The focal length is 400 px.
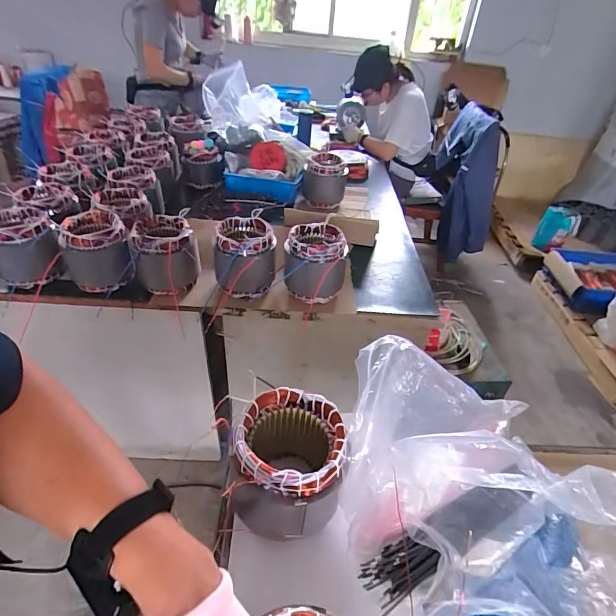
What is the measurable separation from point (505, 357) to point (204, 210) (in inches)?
74.59

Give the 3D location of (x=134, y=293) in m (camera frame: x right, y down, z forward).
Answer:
(-0.457, -0.038, 1.060)

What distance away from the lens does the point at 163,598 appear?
270mm

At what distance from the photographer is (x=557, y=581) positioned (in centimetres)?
50.4

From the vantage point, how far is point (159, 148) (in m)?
1.47

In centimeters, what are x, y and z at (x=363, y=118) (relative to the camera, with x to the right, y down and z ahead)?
(34.2, -116.8, 247.4)

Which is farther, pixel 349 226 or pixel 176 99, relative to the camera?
pixel 176 99

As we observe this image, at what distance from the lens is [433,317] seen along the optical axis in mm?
1084

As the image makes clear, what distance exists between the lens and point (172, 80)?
2.17 m

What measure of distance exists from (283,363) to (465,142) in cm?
192.9

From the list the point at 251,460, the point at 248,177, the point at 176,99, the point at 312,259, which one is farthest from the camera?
the point at 176,99

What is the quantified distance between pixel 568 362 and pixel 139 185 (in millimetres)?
2280

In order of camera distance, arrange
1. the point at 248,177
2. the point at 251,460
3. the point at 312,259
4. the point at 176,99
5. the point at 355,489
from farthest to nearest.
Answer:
the point at 176,99
the point at 248,177
the point at 312,259
the point at 355,489
the point at 251,460

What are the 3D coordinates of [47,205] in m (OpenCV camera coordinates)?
(-0.721, -0.283, 1.111)

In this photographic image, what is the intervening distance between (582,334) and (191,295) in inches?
88.11

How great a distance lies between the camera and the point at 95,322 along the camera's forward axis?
1.07 metres

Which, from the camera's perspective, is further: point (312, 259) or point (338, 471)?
point (312, 259)

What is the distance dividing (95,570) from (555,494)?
0.45 m

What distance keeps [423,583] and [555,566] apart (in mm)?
177

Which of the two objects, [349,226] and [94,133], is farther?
[94,133]

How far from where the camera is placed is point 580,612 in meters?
0.45

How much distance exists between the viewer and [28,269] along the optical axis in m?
1.04

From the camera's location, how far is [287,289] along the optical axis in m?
1.06
